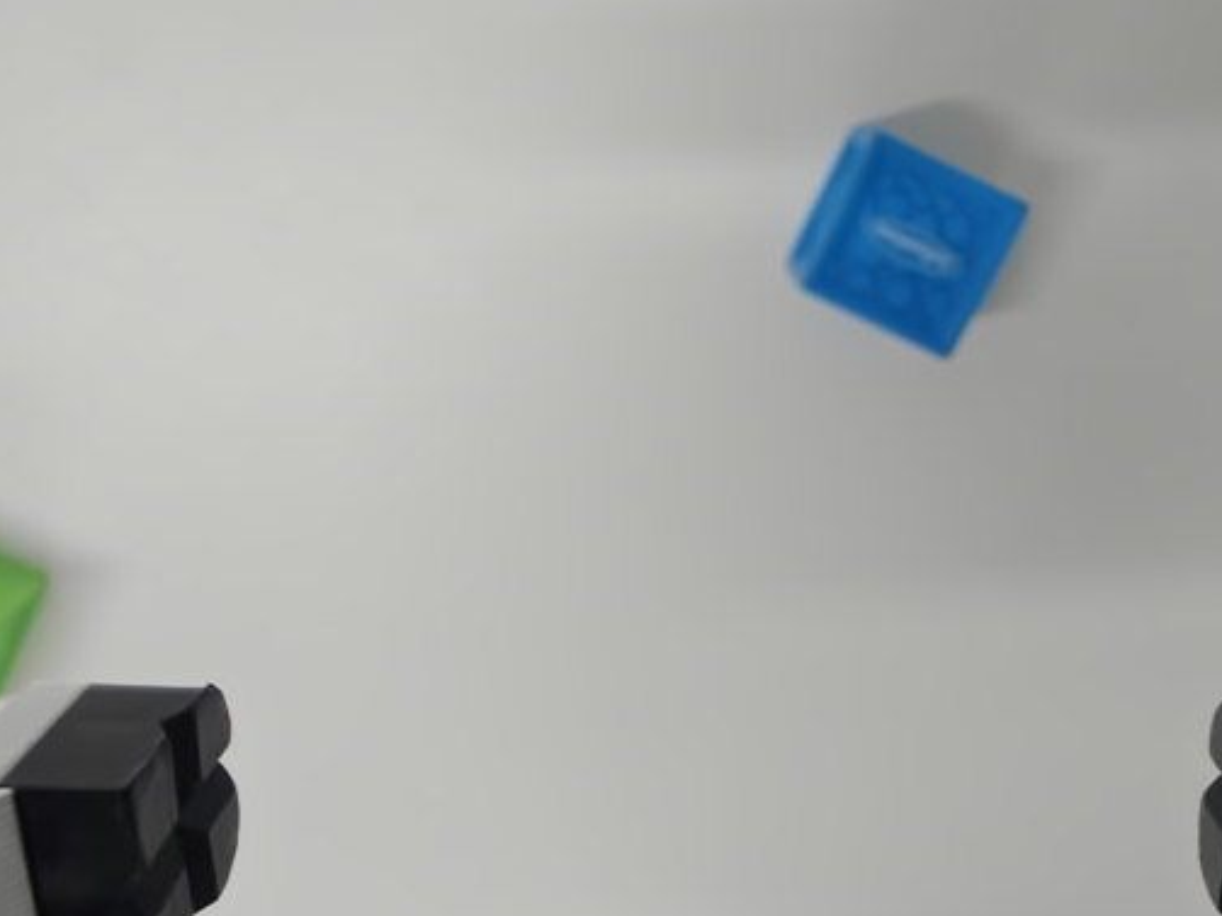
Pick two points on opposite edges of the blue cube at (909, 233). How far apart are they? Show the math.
Actual span: about 5.2 cm
Edges: (868, 317), (945, 163)
Apparent span = sqrt((945 - 868)^2 + (317 - 163)^2) = 172 px
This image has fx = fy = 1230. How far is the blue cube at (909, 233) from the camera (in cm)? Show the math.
Depth = focal length * actual span / apparent span = 1230 * 5.2 / 172 = 37.2 cm
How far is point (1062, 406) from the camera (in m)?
0.443
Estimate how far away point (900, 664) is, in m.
0.465
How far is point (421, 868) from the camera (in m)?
0.478
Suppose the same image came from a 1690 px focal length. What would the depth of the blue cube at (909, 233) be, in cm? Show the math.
Depth = focal length * actual span / apparent span = 1690 * 5.2 / 172 = 51.1 cm
